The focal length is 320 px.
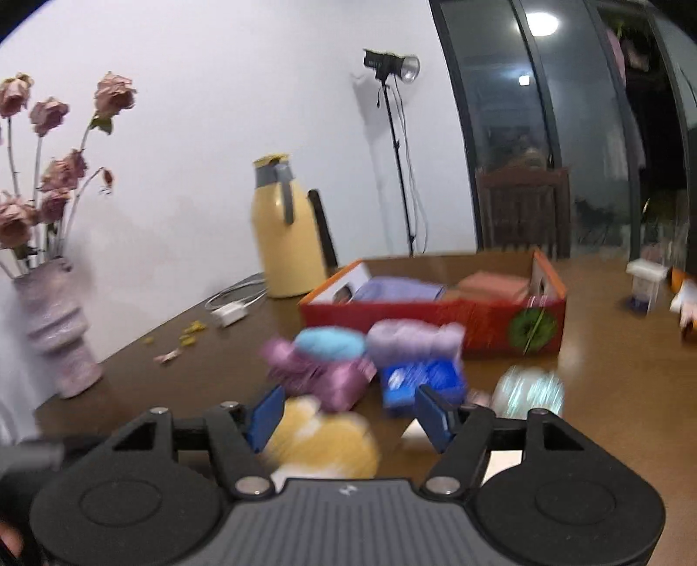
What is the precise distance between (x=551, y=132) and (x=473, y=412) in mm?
2149

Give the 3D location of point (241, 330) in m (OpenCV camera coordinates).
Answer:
(-0.198, 0.030, 0.568)

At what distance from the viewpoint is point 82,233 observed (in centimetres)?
49.7

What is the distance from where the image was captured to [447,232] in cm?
195.0

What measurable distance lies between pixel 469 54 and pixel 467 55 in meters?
0.019

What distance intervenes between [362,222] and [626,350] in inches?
65.00

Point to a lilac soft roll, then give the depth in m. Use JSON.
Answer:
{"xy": [414, 340], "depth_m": 0.318}

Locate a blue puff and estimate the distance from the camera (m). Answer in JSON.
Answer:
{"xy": [331, 344], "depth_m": 0.331}

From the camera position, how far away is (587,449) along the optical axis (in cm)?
5.9

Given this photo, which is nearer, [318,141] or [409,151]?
[318,141]

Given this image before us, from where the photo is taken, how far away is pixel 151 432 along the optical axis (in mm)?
72

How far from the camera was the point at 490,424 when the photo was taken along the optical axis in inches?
3.31

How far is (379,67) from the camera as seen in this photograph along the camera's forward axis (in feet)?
4.674

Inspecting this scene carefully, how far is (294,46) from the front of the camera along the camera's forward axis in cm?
111.7

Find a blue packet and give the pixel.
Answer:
[423,379]

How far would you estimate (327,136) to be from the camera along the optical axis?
56.22 inches

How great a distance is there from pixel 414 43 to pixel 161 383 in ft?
7.272

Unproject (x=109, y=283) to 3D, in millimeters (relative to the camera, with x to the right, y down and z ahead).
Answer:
(-536, -68, 575)

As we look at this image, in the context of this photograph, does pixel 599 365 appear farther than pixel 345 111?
No

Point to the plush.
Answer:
(323,444)

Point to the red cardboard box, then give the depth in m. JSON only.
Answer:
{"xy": [436, 314], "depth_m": 0.350}

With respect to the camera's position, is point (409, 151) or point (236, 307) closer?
point (236, 307)

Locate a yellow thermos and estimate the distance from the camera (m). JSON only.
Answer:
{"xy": [288, 244], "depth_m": 0.654}
